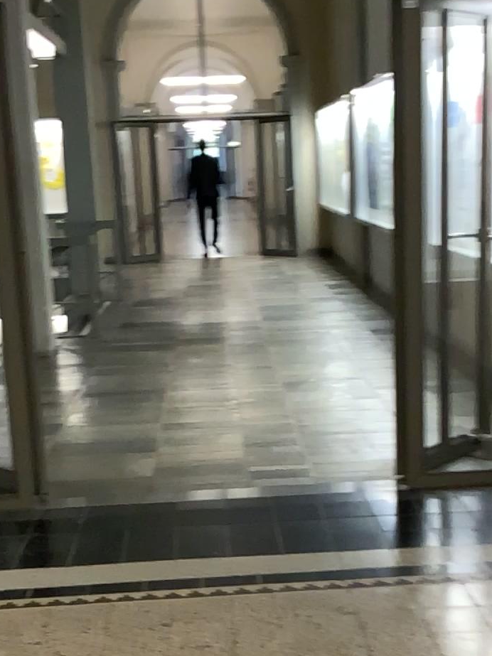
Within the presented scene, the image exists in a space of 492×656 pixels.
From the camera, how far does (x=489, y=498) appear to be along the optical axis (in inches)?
186

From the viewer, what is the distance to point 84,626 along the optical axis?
360 cm

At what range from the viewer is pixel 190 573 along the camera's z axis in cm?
401

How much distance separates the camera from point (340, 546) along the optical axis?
14.0 feet
